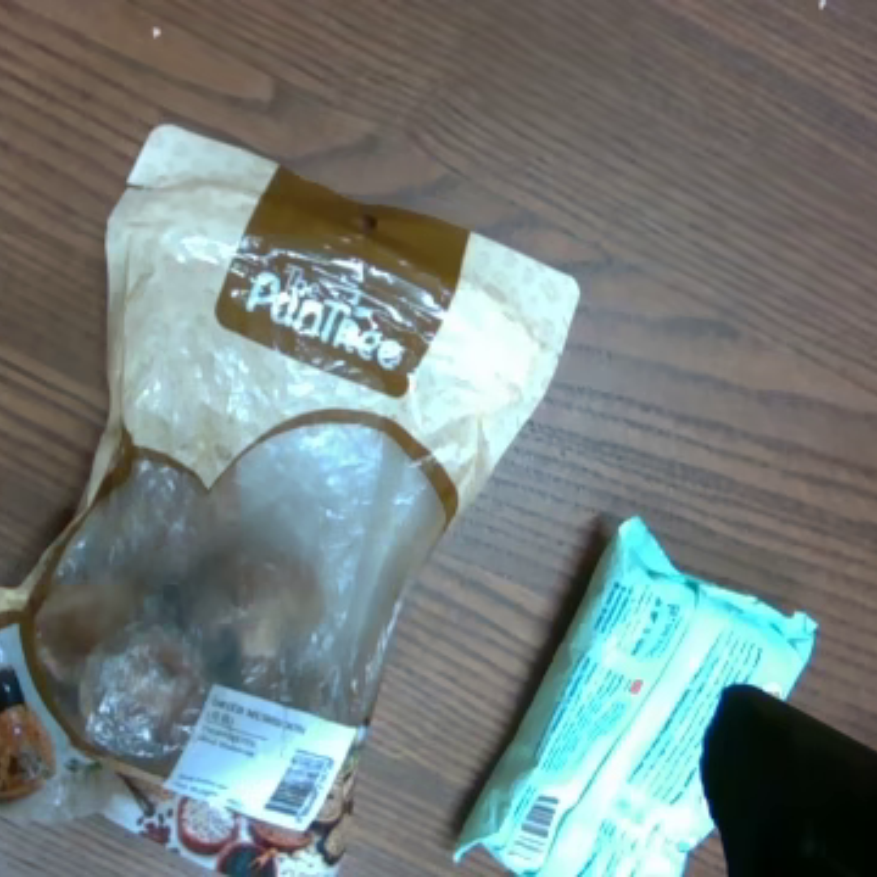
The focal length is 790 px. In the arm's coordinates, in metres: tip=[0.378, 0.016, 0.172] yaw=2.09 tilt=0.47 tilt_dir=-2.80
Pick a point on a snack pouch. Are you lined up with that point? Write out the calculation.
Snack pouch: at (337, 332)
Where the gripper would land: (276, 554)
Offset right in the picture ≈ 0.019 m
Offset up in the picture ≈ 0.070 m
Picture right, in the arm's axes = (cos(yaw), sin(yaw)) = (cos(2.09), sin(2.09)) = (-0.496, 0.868)
Picture up, in the arm's axes = (-sin(yaw), cos(yaw)) = (-0.868, -0.496)
Move = offset right × picture right + offset up × picture up = 0.019 × (-0.496, 0.868) + 0.070 × (-0.868, -0.496) = (-0.070, -0.018) m
Target = tip + move = (0.378, 0.016) + (-0.070, -0.018) = (0.308, -0.002) m
Length of the move = √((-0.070)² + (-0.018)²) = 0.072 m
Lined up (within 0.02 m)? 0.072 ≥ 0.02, so no
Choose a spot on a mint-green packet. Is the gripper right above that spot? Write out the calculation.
Mint-green packet: at (593, 807)
Where the gripper would land: (276, 554)
Offset right in the picture ≈ 0.106 m
Offset up in the picture ≈ -0.086 m
Picture right, in the arm's axes = (cos(yaw), sin(yaw)) = (cos(2.09), sin(2.09)) = (-0.496, 0.868)
Picture up, in the arm's axes = (-sin(yaw), cos(yaw)) = (-0.868, -0.496)
Move = offset right × picture right + offset up × picture up = 0.106 × (-0.496, 0.868) + (-0.086) × (-0.868, -0.496) = (0.022, 0.135) m
Target = tip + move = (0.378, 0.016) + (0.022, 0.135) = (0.400, 0.151) m
Length of the move = √(0.022² + 0.135²) = 0.137 m
Lined up (within 0.02 m)? 0.137 ≥ 0.02, so no
